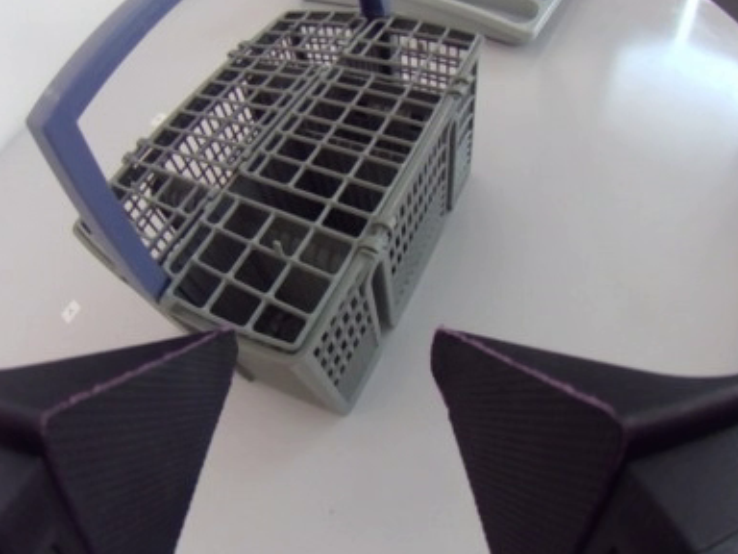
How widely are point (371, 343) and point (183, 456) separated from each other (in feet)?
0.539

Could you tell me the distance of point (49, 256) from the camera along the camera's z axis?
1.102ft

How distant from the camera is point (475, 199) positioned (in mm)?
315

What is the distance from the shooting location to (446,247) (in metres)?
0.297

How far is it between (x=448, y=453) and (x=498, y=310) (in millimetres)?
94

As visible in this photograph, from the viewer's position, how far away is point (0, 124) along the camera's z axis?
0.438 metres

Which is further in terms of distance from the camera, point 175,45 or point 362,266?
point 175,45

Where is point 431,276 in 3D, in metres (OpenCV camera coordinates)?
(0.042, 0.000, 0.288)

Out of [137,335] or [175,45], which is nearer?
[137,335]

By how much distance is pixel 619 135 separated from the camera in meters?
0.332

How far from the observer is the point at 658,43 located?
403 millimetres

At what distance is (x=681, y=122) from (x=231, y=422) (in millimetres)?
470

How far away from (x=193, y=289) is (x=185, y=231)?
0.028m

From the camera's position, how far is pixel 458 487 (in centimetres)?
22.0

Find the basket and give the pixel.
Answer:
[312, 166]

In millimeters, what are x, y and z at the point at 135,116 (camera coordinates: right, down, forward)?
(-269, -181, 426)

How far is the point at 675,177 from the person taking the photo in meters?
0.303

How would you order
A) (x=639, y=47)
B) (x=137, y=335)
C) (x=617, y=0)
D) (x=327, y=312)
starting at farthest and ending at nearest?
1. (x=617, y=0)
2. (x=639, y=47)
3. (x=137, y=335)
4. (x=327, y=312)
